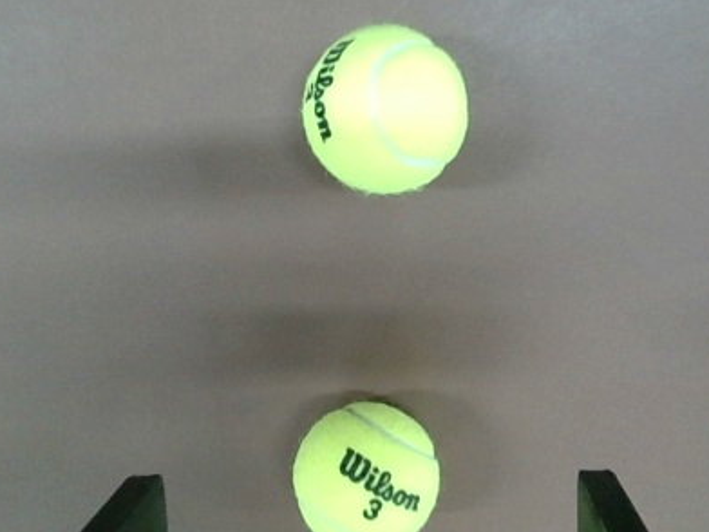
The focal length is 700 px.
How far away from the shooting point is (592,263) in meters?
0.327

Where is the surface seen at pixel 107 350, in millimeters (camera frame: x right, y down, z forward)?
(-127, 43, 377)

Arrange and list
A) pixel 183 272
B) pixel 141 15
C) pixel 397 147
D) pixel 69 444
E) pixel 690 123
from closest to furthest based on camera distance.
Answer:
pixel 397 147 < pixel 690 123 < pixel 141 15 < pixel 183 272 < pixel 69 444

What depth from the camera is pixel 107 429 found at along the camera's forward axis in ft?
1.280

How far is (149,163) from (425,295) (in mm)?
148

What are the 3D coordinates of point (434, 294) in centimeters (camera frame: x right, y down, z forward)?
(4.0, 1.4, 34.3)

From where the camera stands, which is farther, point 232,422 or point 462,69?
point 232,422

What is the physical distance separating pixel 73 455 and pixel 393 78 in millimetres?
275

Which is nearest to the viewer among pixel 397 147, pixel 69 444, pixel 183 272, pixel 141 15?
pixel 397 147

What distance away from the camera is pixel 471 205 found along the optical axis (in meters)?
0.328

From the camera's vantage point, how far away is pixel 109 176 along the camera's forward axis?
350 mm

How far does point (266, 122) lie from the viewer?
33.1 cm

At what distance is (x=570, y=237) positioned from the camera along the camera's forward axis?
1.067ft

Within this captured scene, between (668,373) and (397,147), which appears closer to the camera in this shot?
(397,147)

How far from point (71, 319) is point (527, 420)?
0.785ft

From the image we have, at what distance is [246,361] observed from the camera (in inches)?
14.46

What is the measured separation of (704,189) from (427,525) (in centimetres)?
22.5

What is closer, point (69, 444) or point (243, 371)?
point (243, 371)

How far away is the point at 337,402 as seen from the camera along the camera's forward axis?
367mm

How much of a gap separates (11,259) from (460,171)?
231 millimetres

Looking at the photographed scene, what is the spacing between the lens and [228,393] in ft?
1.228

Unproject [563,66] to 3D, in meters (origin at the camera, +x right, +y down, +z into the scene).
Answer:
(0.094, -0.090, 0.304)

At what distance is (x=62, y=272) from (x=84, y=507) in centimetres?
13.6
